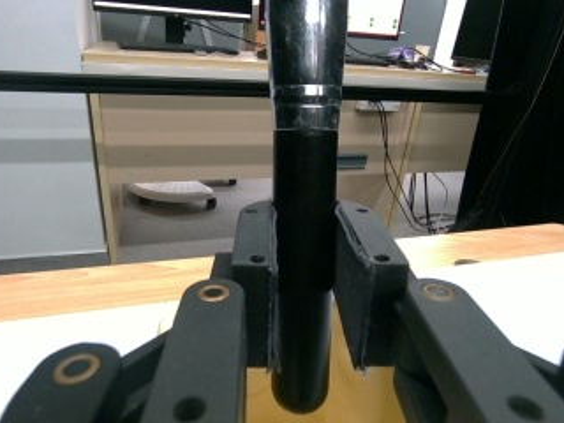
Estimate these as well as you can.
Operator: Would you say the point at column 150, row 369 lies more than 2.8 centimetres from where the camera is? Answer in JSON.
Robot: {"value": true}
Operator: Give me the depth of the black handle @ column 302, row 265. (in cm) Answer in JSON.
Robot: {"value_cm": 9.9}
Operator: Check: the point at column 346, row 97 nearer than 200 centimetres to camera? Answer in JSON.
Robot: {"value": true}
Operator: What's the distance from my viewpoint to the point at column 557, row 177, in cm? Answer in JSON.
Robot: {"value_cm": 142.5}
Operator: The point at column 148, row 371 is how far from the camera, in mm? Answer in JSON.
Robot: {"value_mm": 66}
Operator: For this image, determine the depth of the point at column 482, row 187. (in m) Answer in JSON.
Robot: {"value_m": 1.467}
